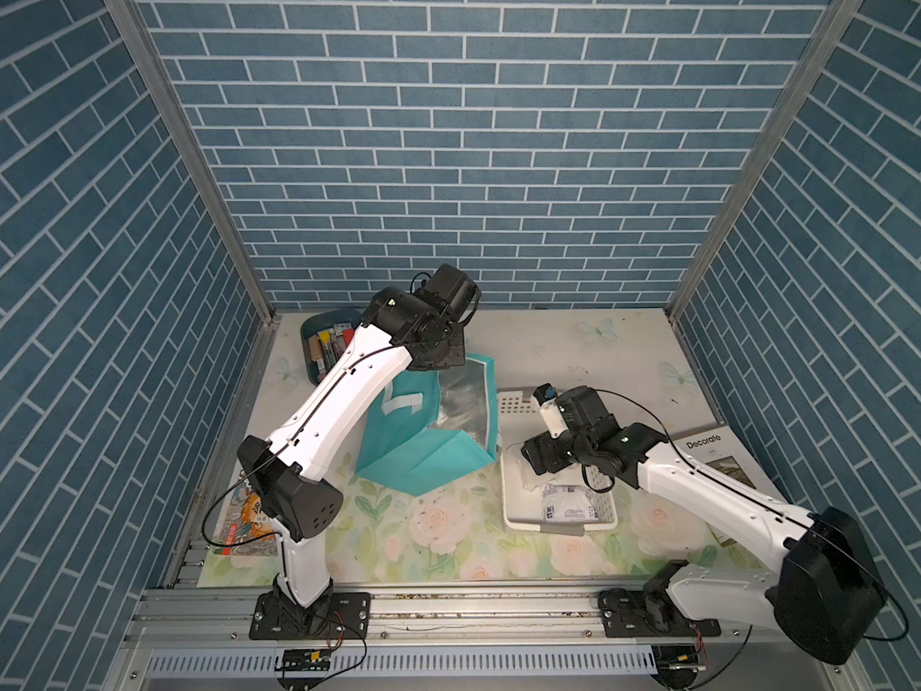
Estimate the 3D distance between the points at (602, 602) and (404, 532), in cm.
38.4
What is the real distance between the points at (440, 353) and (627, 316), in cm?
81.6
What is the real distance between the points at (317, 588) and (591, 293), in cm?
98.8
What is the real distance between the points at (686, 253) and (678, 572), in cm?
80.9
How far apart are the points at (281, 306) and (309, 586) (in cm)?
85.5
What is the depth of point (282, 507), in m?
0.459
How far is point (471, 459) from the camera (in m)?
0.761
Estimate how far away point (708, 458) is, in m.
0.910
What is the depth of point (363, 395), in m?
0.486
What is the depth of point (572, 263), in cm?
114.6
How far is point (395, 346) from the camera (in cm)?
48.9
